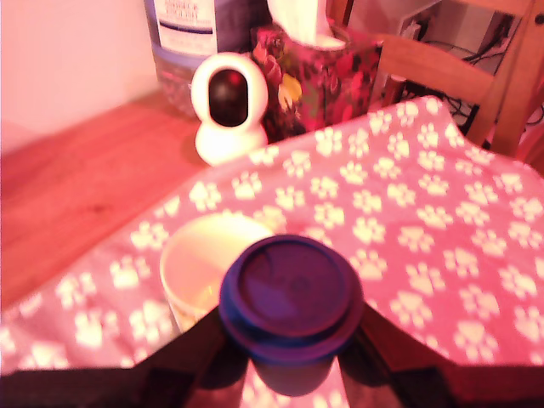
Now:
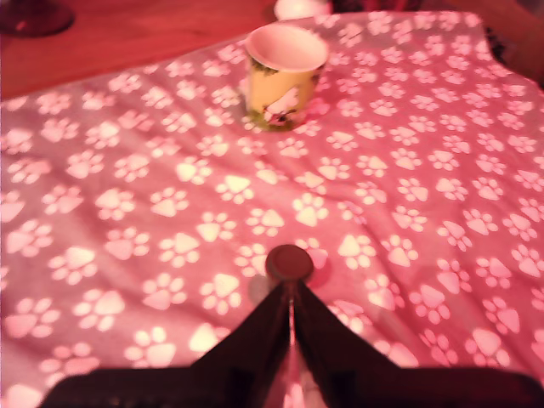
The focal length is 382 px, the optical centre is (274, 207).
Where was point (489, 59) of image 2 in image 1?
[462, 143]
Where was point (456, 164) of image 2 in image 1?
[495, 340]
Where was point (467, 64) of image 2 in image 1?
[443, 157]
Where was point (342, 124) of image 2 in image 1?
hidden
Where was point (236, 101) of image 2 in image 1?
[167, 324]
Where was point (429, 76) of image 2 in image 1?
[406, 191]
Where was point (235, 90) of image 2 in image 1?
[162, 302]
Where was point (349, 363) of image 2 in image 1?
on the gripper
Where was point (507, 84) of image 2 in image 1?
[497, 175]
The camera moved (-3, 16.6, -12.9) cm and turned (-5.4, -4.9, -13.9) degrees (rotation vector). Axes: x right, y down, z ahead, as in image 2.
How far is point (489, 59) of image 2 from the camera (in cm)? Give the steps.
Match in image 1: (462, 143)
Lens distortion: small
Without the rotation = (462, 143) rotated by (5.4, 4.9, 13.9) degrees = (523, 156)
Parallax in y = 156 - 59 = 97 px
Pixels from centre = 156 - 207 = -51 px
Depth = (focal length · move down - pixels from centre · move ahead) / parallax = (382 · 16.6 - (-51) · (-12.9)) / 97 = (6341.2 - 657.9) / 97 = 5683.3 / 97 = 58.6 cm
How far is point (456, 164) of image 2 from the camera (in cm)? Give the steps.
Match in image 1: (495, 340)
Lens distortion: small
Without the rotation = (495, 340) rotated by (5.4, 4.9, 13.9) degrees = (496, 360)
Parallax in y = 360 - 164 = 196 px
Pixels from centre = 360 - 207 = 153 px
Depth = (focal length · move down - pixels from centre · move ahead) / parallax = (382 · 16.6 - 153 · (-12.9)) / 196 = (6341.2 - (-1973.7)) / 196 = 8314.9 / 196 = 42.4 cm
